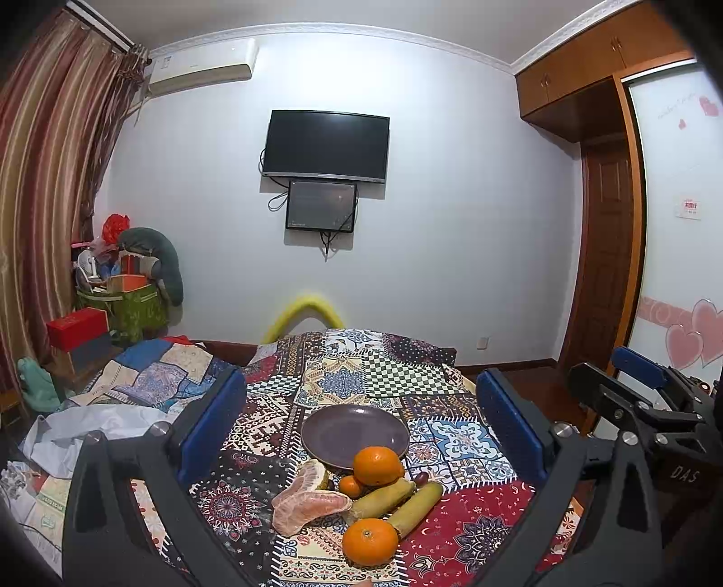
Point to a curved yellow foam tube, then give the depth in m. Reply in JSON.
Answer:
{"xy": [307, 302], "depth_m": 1.658}

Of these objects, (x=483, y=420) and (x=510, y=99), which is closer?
(x=483, y=420)

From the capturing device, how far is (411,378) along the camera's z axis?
2.339ft

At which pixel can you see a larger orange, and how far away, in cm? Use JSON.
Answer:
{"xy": [377, 465], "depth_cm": 31.6}

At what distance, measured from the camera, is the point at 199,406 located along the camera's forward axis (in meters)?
0.074

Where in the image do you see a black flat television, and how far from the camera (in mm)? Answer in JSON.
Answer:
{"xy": [326, 147], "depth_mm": 1446}

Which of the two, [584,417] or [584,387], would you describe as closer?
[584,387]

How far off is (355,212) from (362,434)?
1.359 metres

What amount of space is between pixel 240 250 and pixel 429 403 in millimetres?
1414

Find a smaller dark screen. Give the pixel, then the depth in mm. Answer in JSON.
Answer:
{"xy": [321, 212], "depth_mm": 1517}

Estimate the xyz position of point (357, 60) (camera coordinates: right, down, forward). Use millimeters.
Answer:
(-33, -1555, 1394)

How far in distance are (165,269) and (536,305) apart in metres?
2.655

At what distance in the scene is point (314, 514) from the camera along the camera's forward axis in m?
0.250

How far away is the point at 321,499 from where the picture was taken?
0.268 metres

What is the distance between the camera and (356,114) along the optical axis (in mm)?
1423

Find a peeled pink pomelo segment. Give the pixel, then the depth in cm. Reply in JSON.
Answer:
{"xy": [307, 504], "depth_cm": 25.9}

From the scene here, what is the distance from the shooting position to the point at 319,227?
1.532 meters

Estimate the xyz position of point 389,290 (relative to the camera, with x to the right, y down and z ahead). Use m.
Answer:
(0.170, -0.006, 1.734)

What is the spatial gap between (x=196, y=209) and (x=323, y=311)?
1049mm

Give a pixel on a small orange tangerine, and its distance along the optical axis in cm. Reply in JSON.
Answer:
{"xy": [350, 486], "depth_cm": 31.8}

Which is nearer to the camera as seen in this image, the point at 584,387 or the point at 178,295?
the point at 584,387

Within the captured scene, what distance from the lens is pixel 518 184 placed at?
1690 mm

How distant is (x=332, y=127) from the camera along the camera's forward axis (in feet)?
4.674
